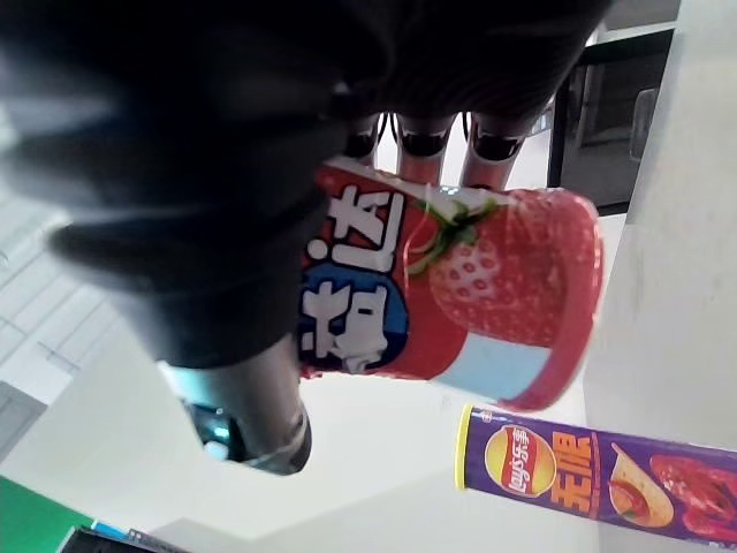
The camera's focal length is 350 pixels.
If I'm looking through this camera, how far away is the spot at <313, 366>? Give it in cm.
9.4 centimetres

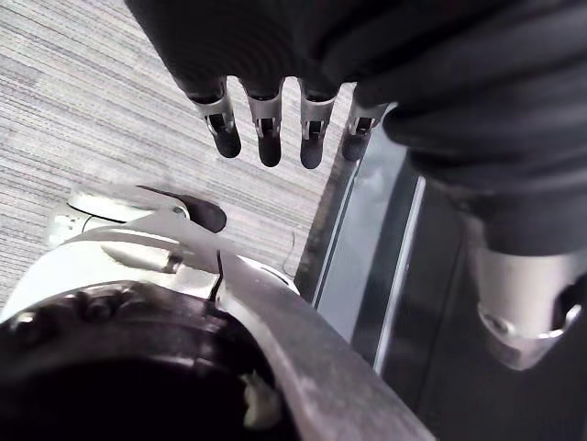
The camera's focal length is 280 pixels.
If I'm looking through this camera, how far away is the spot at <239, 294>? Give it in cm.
11.3 centimetres

